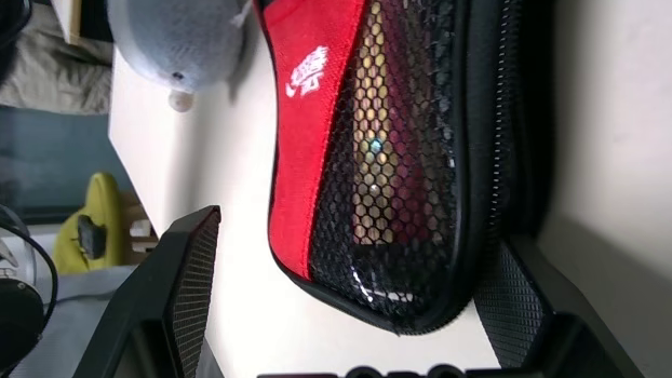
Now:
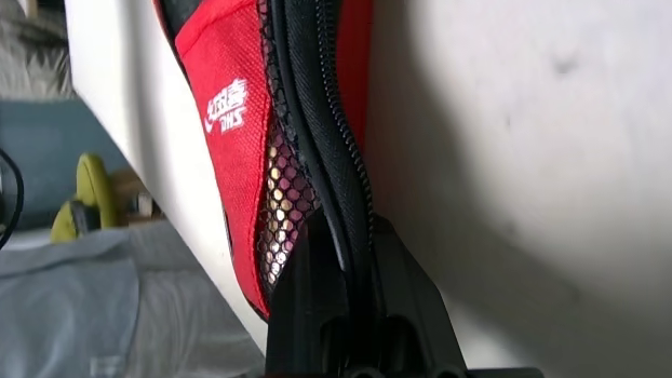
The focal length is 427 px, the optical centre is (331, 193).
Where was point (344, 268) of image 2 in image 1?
on the gripper
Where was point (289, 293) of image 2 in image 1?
on the gripper
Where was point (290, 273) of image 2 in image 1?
on the gripper
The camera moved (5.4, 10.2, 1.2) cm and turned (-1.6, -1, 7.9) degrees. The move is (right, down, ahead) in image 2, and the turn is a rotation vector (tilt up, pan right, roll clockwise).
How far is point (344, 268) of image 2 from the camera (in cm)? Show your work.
Same point in image 1: it moves with the camera, so can't triangulate
Depth by eye: about 9.8 cm
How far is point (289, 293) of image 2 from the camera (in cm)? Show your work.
Same point in image 1: it moves with the camera, so can't triangulate
Depth by eye: about 9.2 cm
